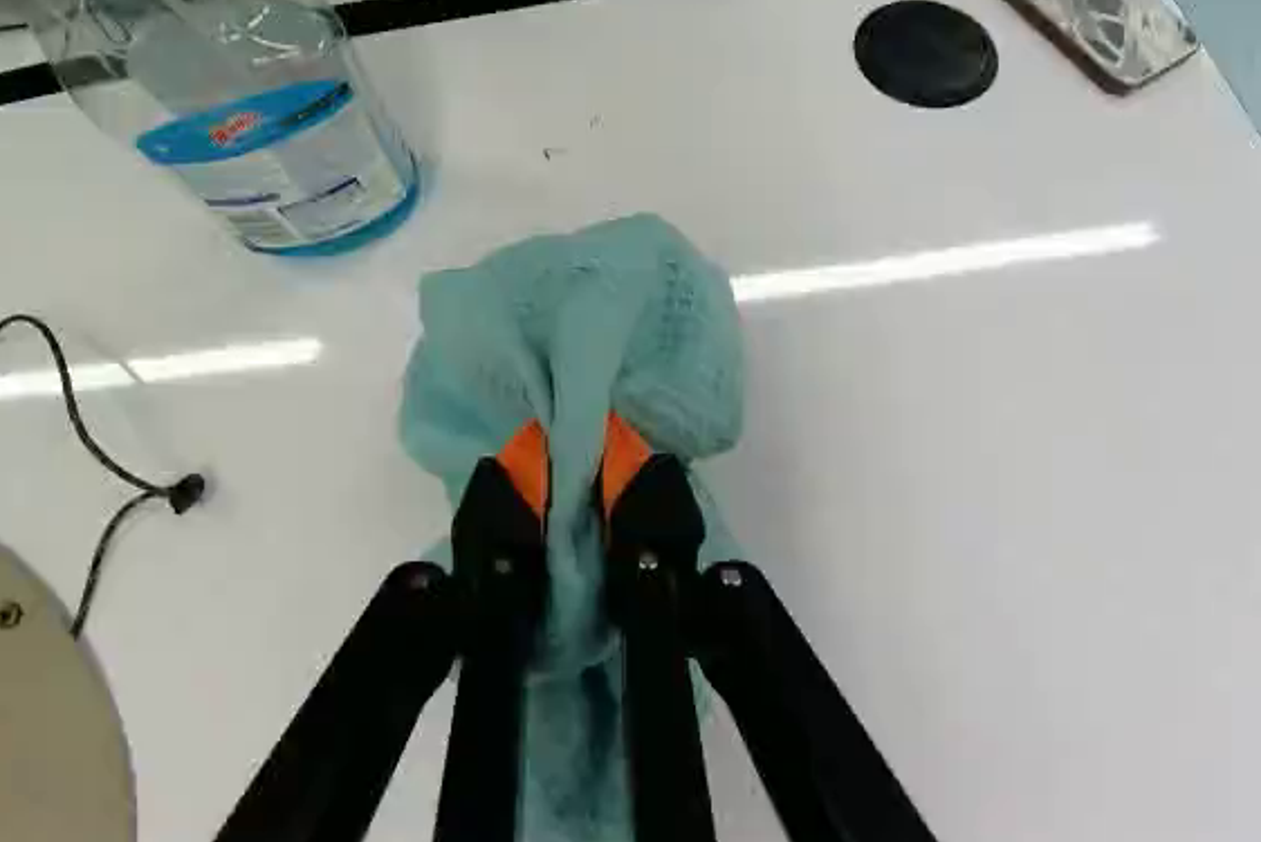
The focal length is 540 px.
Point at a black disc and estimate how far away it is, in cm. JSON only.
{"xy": [925, 52], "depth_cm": 34.7}
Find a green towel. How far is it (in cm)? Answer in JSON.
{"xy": [562, 328], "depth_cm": 14.6}
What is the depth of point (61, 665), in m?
0.263
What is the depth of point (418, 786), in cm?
23.8
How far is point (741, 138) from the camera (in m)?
0.339
